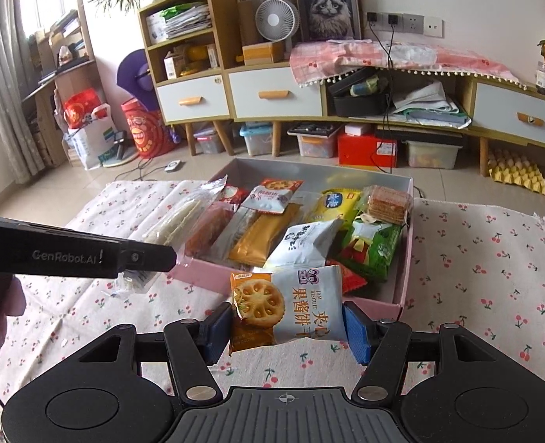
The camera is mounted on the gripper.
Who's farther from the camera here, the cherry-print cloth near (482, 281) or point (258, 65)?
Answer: point (258, 65)
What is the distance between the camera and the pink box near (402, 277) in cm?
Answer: ~23.1cm
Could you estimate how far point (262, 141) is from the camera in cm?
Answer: ~123.3cm
